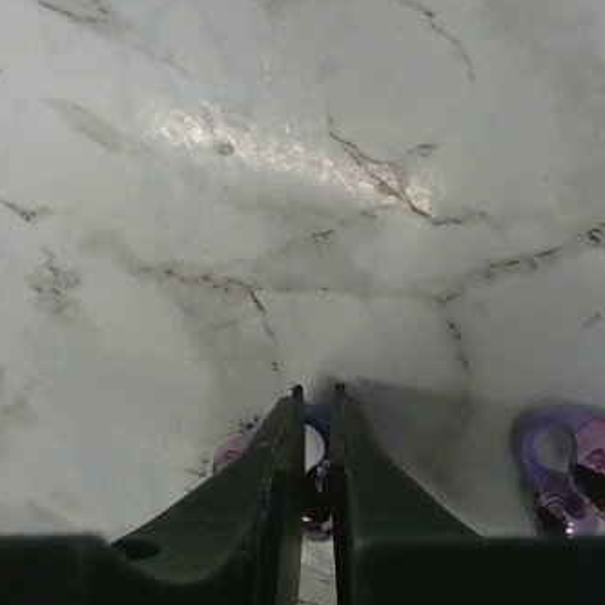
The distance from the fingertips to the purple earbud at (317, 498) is 17 millimeters.
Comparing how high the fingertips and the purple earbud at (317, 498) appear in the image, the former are higher.
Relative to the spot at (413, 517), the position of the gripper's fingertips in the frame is higher.
